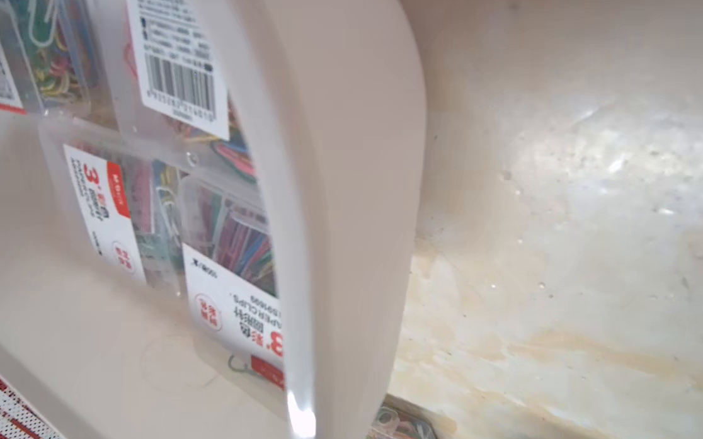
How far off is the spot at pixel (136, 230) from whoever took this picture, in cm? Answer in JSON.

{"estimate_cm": 15.8}

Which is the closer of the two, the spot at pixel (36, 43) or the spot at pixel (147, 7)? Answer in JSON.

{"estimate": "spot at pixel (147, 7)"}

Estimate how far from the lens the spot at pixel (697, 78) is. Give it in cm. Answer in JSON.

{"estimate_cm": 8.9}

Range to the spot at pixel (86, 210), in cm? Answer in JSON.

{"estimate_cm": 17.1}

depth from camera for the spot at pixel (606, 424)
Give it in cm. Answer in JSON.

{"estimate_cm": 15.9}

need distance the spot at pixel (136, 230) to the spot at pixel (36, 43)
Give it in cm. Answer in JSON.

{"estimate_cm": 7.2}

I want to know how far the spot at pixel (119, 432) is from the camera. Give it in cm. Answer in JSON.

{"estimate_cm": 14.1}

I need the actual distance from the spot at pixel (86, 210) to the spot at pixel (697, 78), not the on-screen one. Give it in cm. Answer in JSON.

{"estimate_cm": 19.7}

